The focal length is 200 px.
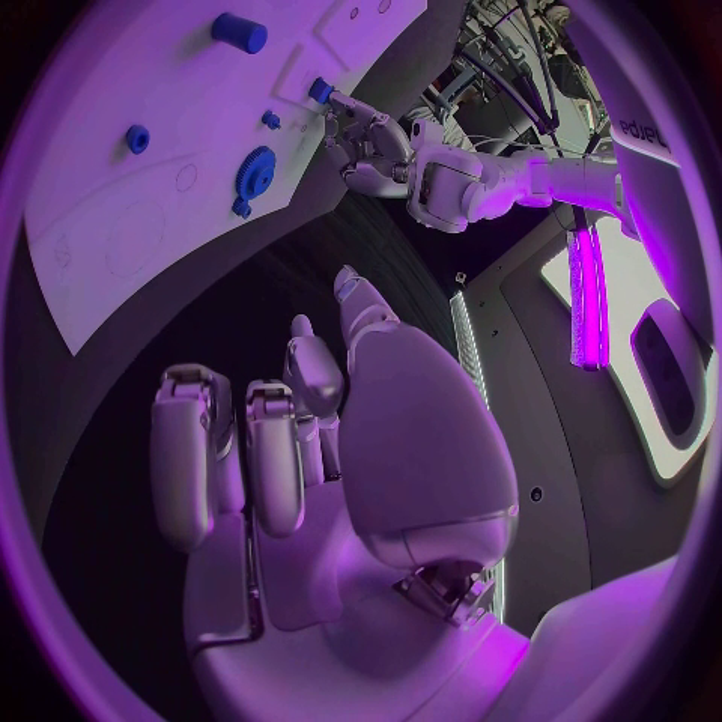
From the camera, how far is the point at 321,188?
454 millimetres

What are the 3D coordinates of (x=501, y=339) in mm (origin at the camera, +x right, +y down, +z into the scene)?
(1361, -160, 1597)

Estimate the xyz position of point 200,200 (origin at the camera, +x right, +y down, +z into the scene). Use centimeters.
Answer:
(-16.5, -13.7, 15.3)

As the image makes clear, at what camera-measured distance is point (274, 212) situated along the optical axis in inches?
13.78

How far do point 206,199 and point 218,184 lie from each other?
1.9 cm

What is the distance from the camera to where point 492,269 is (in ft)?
7.05

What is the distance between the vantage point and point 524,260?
173.2 cm

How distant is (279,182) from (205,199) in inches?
5.85

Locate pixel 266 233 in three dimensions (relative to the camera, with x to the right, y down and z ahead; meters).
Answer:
(-0.192, -0.222, 0.386)

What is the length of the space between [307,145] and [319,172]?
0.450 feet

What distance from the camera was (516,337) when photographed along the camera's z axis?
145.9cm

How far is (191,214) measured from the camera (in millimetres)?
153

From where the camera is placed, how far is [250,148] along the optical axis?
0.530ft

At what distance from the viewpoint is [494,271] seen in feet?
6.92

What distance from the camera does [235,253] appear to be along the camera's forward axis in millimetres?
319
